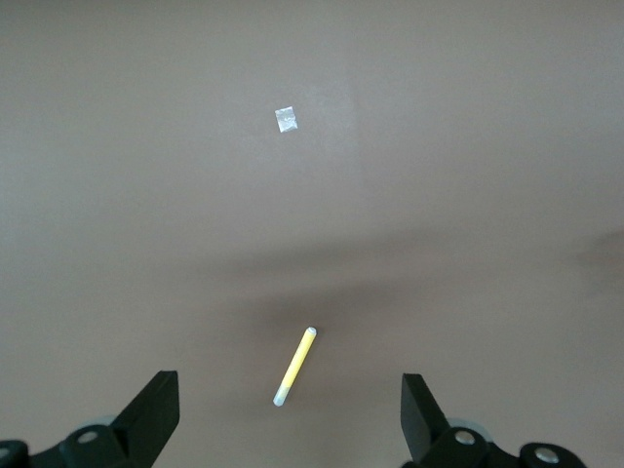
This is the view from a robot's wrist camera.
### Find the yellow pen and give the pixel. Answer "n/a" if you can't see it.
294,367

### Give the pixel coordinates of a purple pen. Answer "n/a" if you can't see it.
n/a

